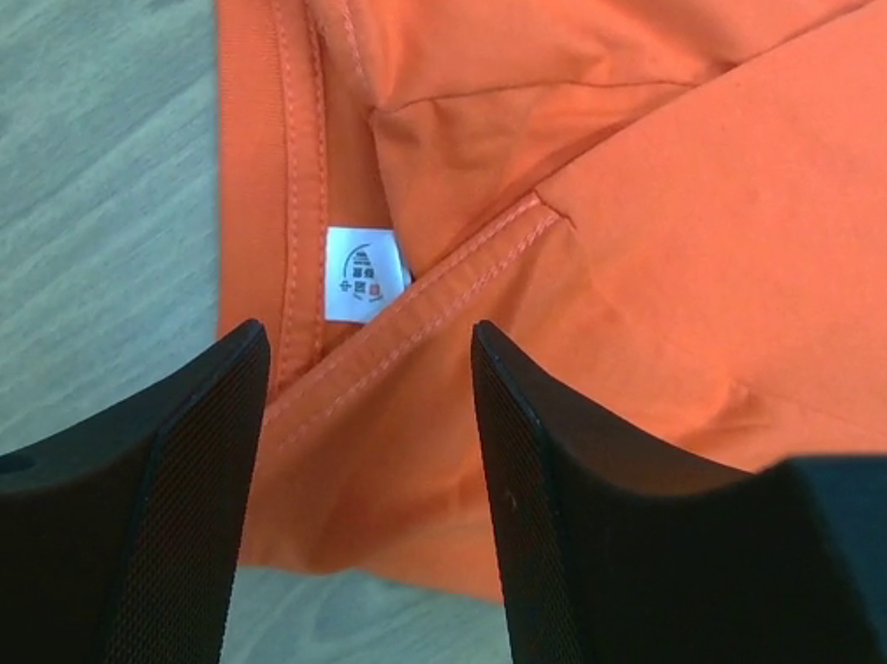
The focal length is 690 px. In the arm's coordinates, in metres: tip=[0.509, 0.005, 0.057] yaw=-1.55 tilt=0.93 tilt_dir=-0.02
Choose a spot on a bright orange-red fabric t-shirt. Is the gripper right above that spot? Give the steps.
Bright orange-red fabric t-shirt: pixel (645, 129)
Going straight down, the gripper lands at: (368, 320)
Offset right in the picture ~ 0.072 m
Offset up in the picture ~ 0.049 m
Picture right, in the arm's axes = (cos(yaw), sin(yaw)) = (cos(-1.55), sin(-1.55)) = (0.021, -1.000)
Picture up, in the arm's axes = (-sin(yaw), cos(yaw)) = (1.000, 0.021)
Move = offset right * picture right + offset up * picture up = 0.072 * (0.021, -1.000) + 0.049 * (1.000, 0.021) = (0.051, -0.071) m
New position = tip + move = (0.509, 0.005) + (0.051, -0.071) = (0.560, -0.066) m
Distance to move = sqrt(0.051**2 + (-0.071)**2) = 0.087 m
Lined up (within 0.02 m)? 0.087 >= 0.02, so no
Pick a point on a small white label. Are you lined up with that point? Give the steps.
Small white label: pixel (364, 276)
Going straight down, the gripper lands at: (368, 320)
Offset right in the picture ~ -0.001 m
Offset up in the picture ~ 0.011 m
Picture right, in the arm's axes = (cos(yaw), sin(yaw)) = (cos(-1.55), sin(-1.55)) = (0.021, -1.000)
Picture up, in the arm's axes = (-sin(yaw), cos(yaw)) = (1.000, 0.021)
Move = offset right * picture right + offset up * picture up = -0.001 * (0.021, -1.000) + 0.011 * (1.000, 0.021) = (0.011, 0.001) m
New position = tip + move = (0.509, 0.005) + (0.011, 0.001) = (0.520, 0.006) m
Distance to move = sqrt(0.011**2 + 0.001**2) = 0.011 m
Lined up (within 0.02 m)? 0.011 < 0.02, so yes
